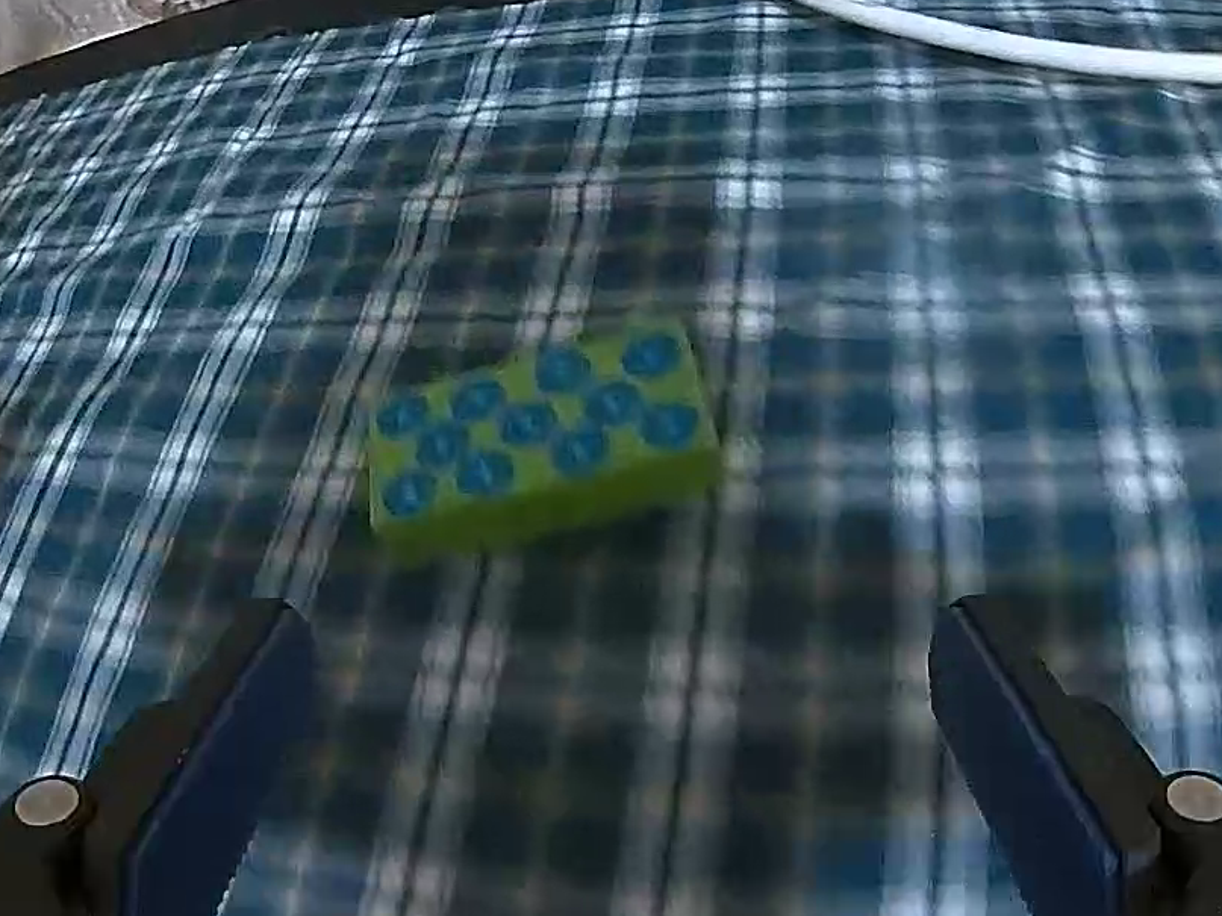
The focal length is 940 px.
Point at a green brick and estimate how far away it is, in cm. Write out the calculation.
Location: (576, 435)
Edge pixels: (369, 490), (704, 400)
Apparent size = √((704 − 369)² + (490 − 400)²) = 347 px
True size ≈ 5.9 cm
Depth = focal length × true size ÷ apparent size = 940 × 5.9 ÷ 347 = 16.0 cm
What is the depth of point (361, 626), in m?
0.154
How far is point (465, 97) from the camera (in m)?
0.257
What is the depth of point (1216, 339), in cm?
15.8
